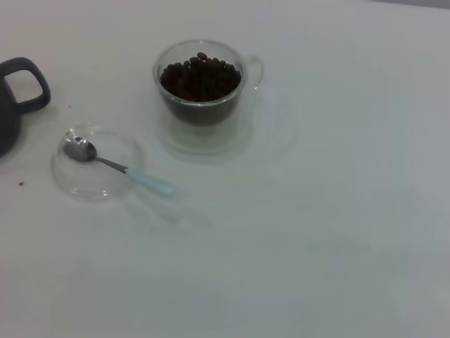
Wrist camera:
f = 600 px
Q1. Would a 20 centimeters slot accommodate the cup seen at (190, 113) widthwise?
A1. Yes.

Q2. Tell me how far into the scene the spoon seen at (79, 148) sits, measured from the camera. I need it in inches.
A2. 23.0 inches.

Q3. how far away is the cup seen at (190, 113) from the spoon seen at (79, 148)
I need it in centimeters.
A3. 12.0 centimeters.

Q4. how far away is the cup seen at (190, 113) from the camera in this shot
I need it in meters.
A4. 0.547 meters.

